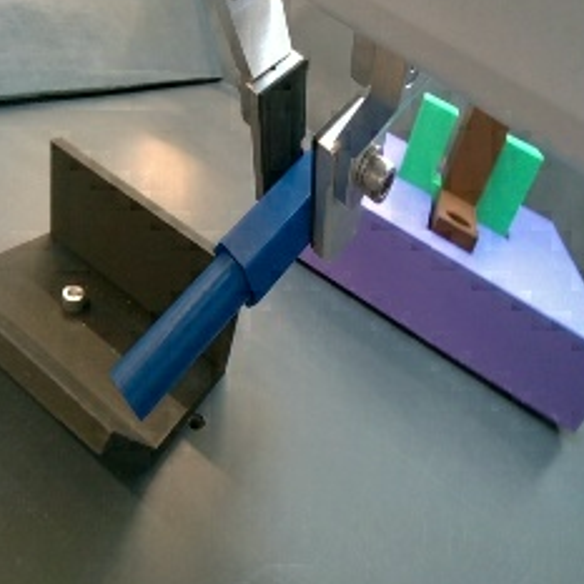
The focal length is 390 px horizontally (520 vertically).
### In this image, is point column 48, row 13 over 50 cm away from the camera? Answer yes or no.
no

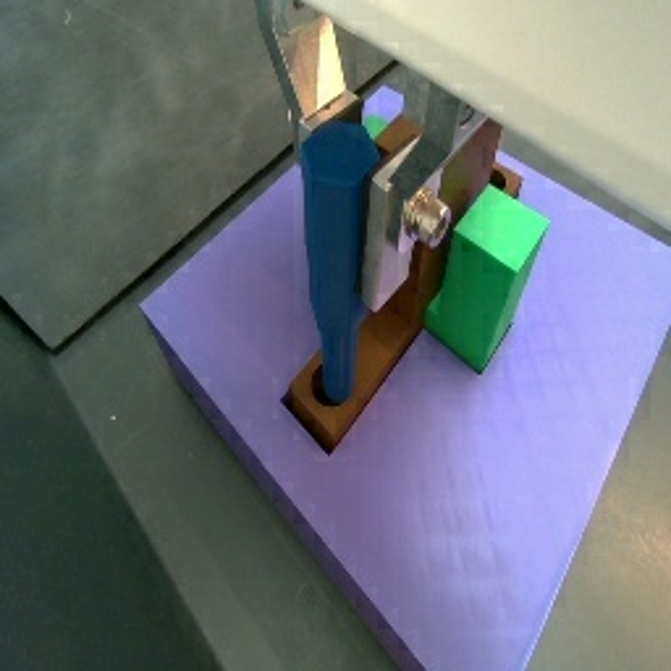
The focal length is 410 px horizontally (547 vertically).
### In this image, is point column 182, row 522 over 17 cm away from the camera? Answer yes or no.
yes

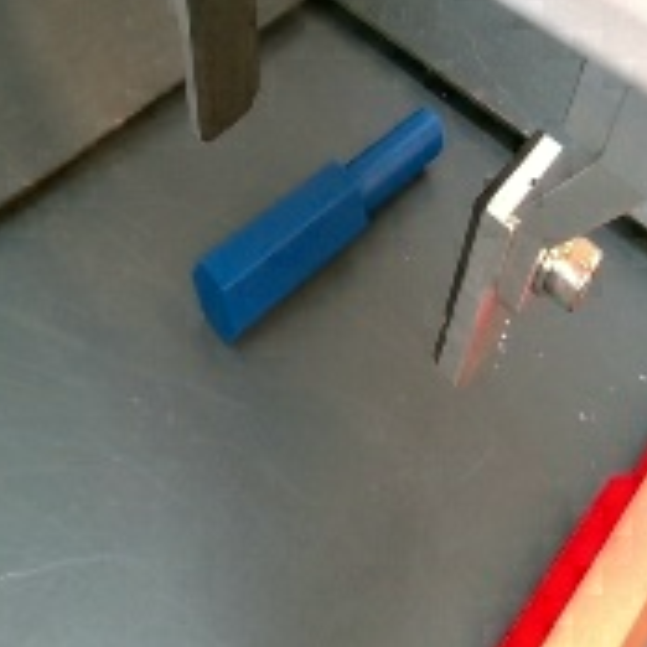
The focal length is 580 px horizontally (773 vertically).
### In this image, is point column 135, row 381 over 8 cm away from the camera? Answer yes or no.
yes

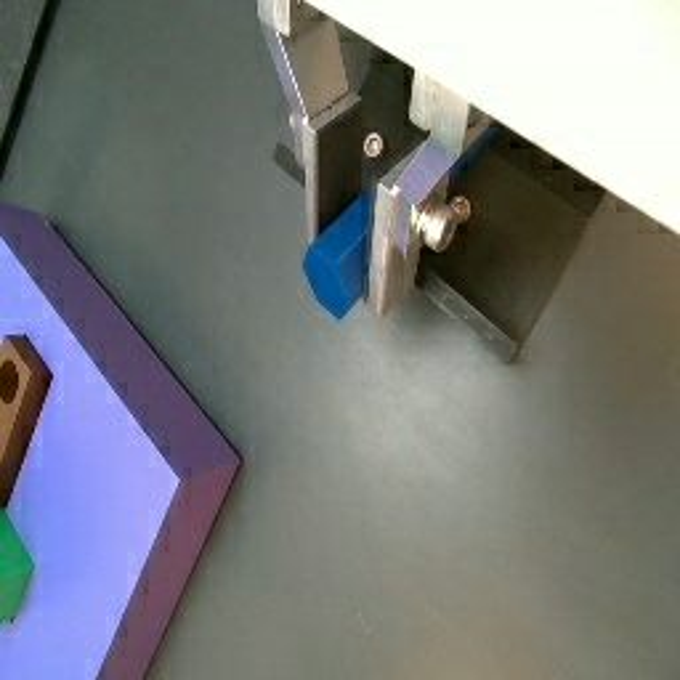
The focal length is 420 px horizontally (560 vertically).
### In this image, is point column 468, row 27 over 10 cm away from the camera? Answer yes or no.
no

